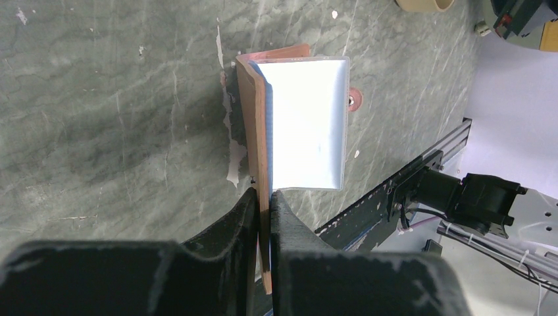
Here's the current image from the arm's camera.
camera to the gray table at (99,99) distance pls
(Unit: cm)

14

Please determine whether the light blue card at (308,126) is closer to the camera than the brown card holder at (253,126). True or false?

False.

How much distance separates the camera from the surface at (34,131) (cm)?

13

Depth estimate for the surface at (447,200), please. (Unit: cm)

45

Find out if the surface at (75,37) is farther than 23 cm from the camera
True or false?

False.

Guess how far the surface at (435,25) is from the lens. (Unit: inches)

15

